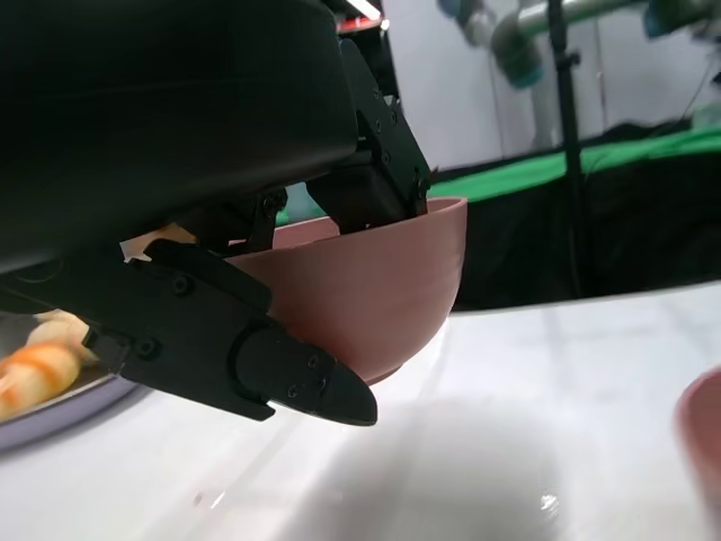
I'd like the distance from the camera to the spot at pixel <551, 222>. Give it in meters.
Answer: 0.840 meters.
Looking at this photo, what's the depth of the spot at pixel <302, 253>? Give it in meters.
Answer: 0.113 meters.
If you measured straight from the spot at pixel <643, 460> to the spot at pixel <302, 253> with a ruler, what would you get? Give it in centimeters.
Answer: 18.2 centimeters.
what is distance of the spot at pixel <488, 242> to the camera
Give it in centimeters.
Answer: 88.8 centimeters.
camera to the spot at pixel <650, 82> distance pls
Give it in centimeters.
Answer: 206.6 centimeters.
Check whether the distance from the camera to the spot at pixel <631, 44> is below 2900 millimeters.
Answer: Yes.
